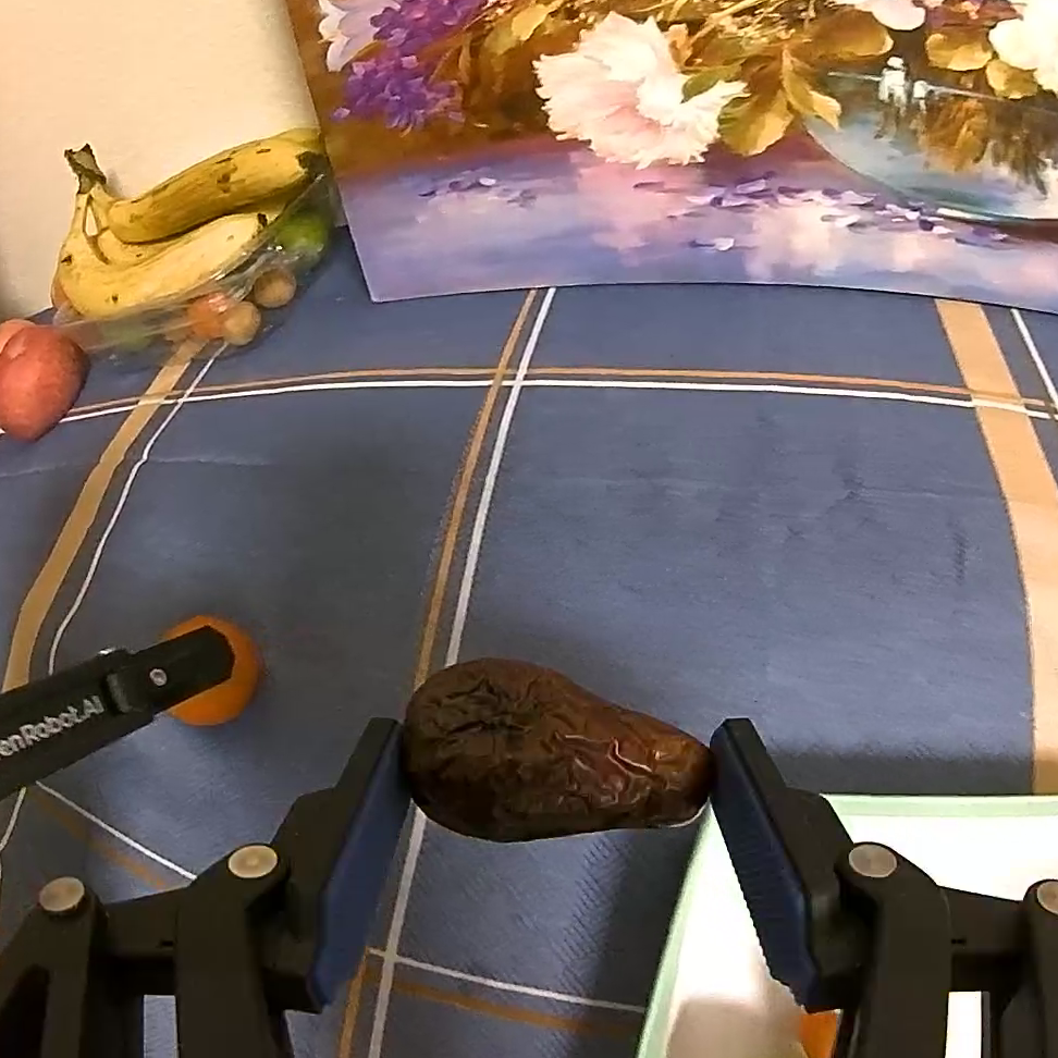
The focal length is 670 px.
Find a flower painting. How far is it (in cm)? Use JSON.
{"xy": [959, 57], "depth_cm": 17.8}
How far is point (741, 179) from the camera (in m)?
0.25
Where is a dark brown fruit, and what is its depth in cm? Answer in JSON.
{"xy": [512, 749], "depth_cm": 10.4}
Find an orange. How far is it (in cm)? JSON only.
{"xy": [216, 710], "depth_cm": 21.0}
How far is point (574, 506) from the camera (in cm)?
23.6
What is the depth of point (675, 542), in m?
0.22
